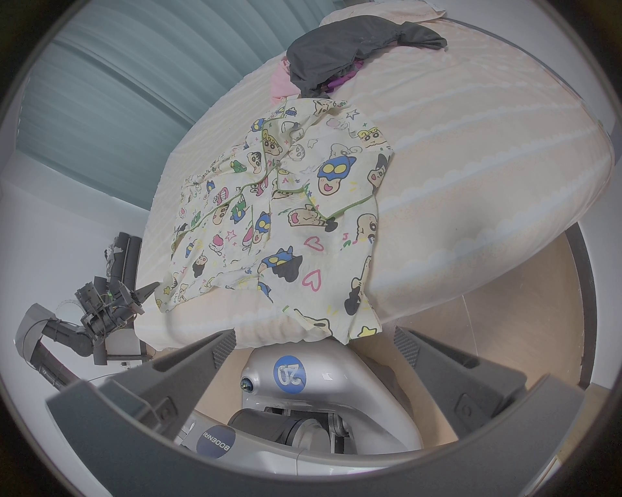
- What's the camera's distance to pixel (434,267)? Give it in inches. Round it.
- Looks like 6in.
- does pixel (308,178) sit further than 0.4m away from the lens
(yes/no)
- No.
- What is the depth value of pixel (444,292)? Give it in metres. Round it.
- 0.14m, roughly.
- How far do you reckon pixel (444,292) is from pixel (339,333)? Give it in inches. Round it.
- Straight line: 5in.
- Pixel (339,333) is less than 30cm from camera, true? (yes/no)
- Yes.
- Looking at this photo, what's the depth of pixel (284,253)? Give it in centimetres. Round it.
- Somewhere near 19cm.
